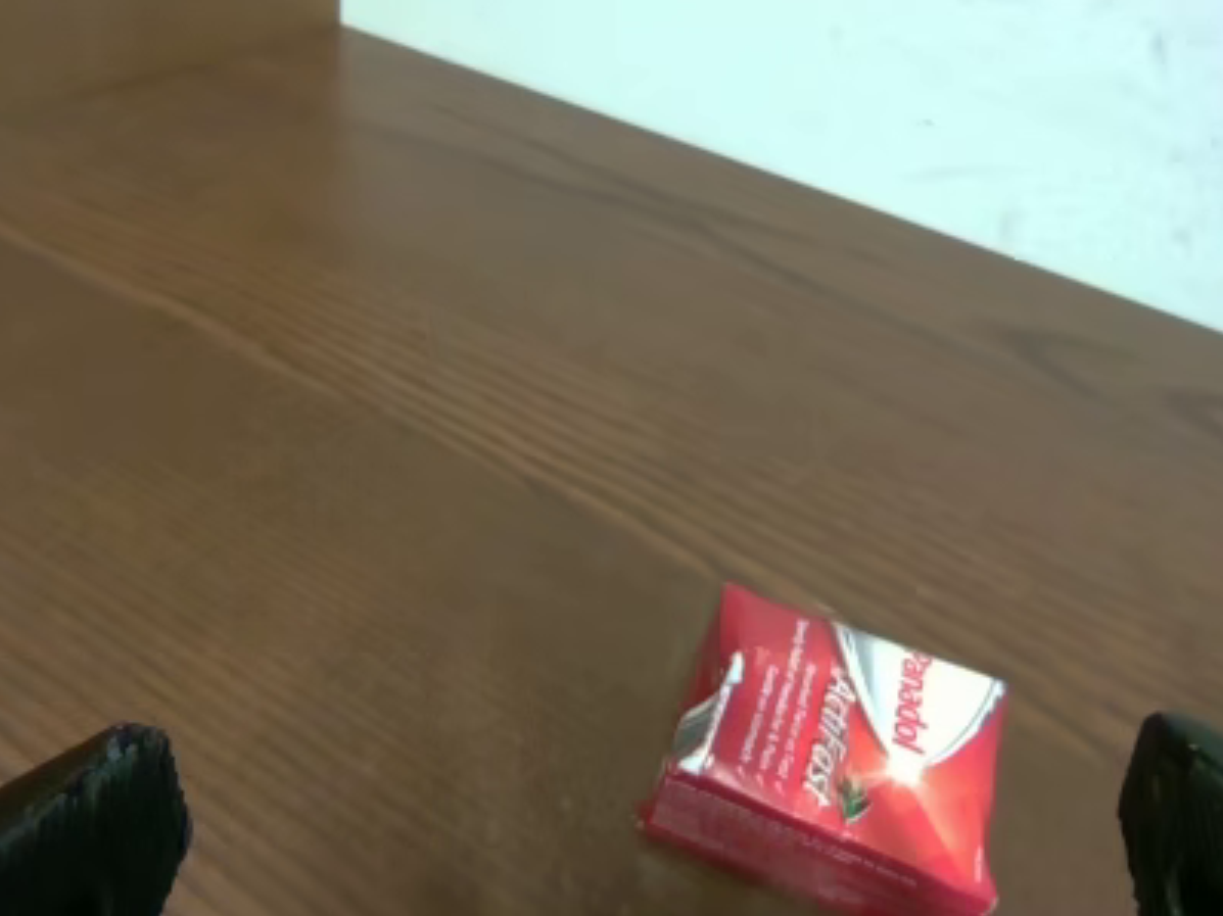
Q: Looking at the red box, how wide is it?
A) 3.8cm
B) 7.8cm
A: B) 7.8cm
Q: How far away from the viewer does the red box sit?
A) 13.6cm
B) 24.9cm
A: B) 24.9cm
